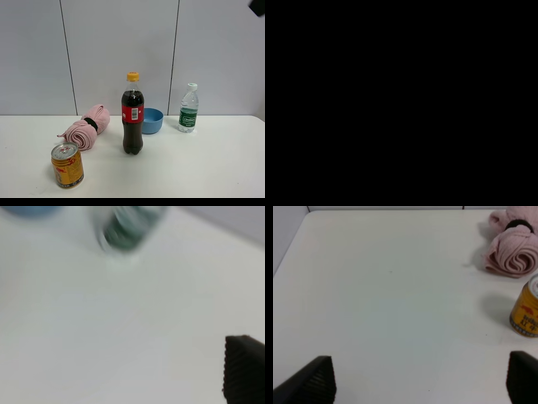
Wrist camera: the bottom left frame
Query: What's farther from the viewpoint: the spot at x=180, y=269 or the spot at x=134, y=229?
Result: The spot at x=180, y=269.
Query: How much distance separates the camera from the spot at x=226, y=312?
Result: 24.1 inches.
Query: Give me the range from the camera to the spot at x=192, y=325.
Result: 23.0 inches.
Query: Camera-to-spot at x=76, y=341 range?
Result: 20.2 inches.
